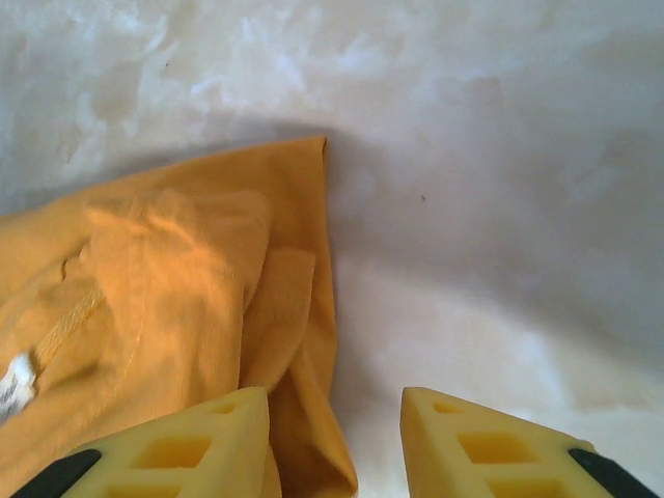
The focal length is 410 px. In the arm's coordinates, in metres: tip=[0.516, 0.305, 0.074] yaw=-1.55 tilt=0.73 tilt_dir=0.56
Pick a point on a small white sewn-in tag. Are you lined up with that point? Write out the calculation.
Small white sewn-in tag: pixel (17, 393)
Going straight down, the gripper lands at: (401, 375)
Error right in the picture ~ -0.125 m
Error up in the picture ~ -0.005 m
Picture right, in the arm's axes = (cos(yaw), sin(yaw)) = (cos(-1.55), sin(-1.55)) = (0.021, -1.000)
Picture up, in the arm's axes = (-sin(yaw), cos(yaw)) = (1.000, 0.021)
Move = error right * picture right + error up * picture up = -0.125 * (0.021, -1.000) + (-0.005) * (1.000, 0.021) = (-0.008, 0.125) m
Target = tip + move = (0.516, 0.305) + (-0.008, 0.125) = (0.508, 0.430) m
Distance to move = sqrt((-0.008)**2 + 0.125**2) = 0.125 m
Lined up (within 0.02 m)? 0.125 >= 0.02, so no
